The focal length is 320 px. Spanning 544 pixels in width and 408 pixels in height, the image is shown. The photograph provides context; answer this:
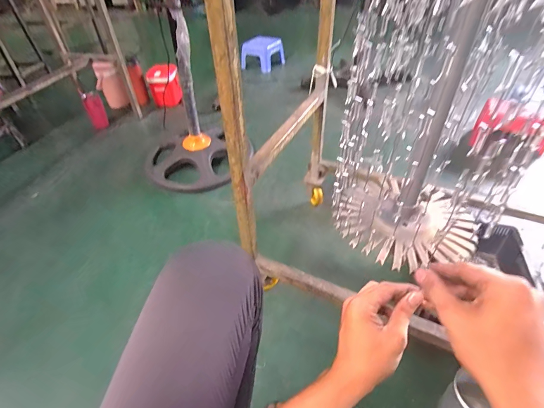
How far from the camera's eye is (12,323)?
922 mm

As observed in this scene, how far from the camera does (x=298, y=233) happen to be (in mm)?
1124

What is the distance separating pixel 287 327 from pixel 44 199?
1102mm

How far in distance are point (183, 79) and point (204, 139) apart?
261 millimetres

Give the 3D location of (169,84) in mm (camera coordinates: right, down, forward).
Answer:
(-558, -647, 1688)

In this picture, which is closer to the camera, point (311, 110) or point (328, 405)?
point (328, 405)

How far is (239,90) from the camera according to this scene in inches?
19.94

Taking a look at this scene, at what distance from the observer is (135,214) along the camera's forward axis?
110.8cm

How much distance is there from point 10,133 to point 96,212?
75.0 centimetres

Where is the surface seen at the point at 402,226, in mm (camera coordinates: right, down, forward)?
(194, 33, 497)

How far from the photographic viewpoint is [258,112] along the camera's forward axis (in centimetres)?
157.1

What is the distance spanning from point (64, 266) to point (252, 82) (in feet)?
4.871

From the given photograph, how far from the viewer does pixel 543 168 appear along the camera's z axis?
1.289m

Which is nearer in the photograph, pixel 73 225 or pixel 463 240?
pixel 463 240

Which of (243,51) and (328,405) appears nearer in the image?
(328,405)

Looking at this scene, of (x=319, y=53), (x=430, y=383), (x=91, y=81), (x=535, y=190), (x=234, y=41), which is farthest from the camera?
(x=91, y=81)

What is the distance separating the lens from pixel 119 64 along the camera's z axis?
1.423 metres

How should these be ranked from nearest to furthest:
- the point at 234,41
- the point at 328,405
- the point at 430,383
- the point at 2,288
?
1. the point at 328,405
2. the point at 234,41
3. the point at 430,383
4. the point at 2,288

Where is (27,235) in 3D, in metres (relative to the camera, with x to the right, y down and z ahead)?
(-0.897, 0.115, 1.098)

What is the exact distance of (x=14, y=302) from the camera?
95.9 cm

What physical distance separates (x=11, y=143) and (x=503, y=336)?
187.6 centimetres

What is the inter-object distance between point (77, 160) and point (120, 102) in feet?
2.164

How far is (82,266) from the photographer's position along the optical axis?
1.048 m
